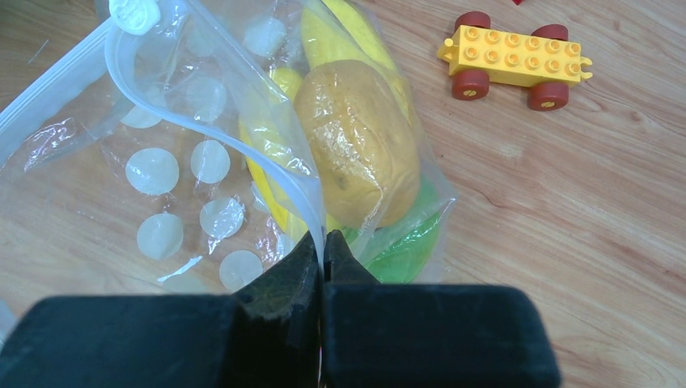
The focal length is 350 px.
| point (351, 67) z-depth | 0.19 metres |
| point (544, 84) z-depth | 0.26 metres |
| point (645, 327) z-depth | 0.26 metres |
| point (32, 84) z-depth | 0.24 metres |
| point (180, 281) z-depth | 0.24 metres |
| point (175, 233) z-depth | 0.24 metres |
